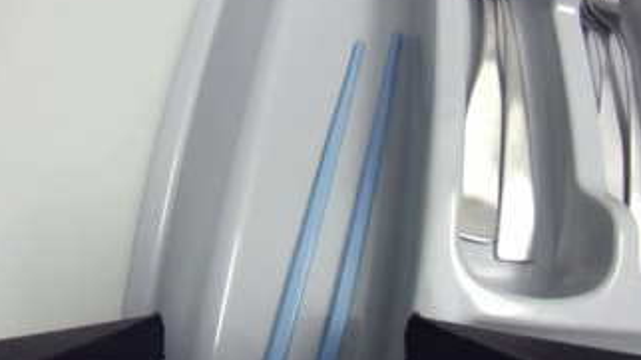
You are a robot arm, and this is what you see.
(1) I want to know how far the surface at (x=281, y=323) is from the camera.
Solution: ~0.158 m
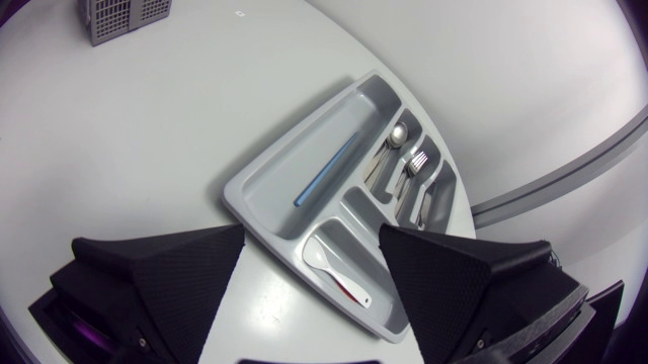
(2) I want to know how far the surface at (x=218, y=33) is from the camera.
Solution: ~0.303 m
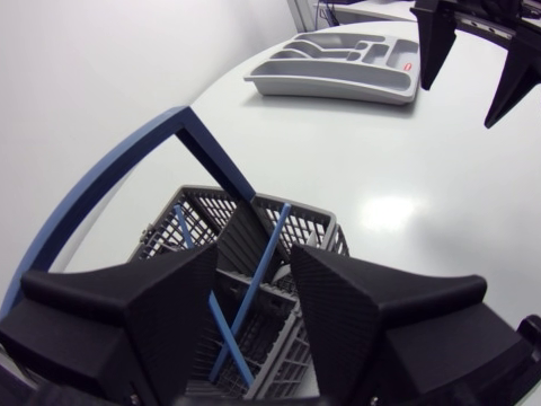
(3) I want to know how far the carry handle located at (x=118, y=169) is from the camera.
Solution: ~0.097 m
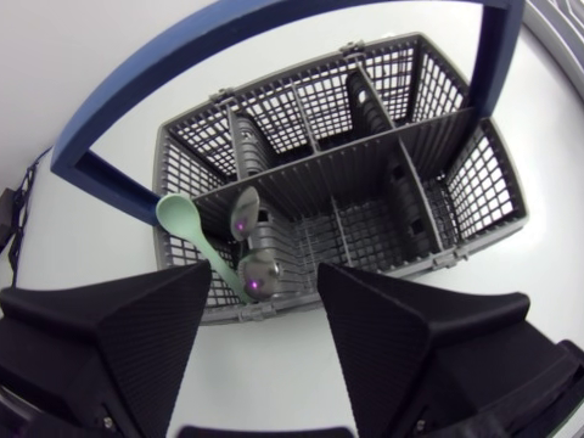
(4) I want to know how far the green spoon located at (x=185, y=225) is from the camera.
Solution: ~0.164 m
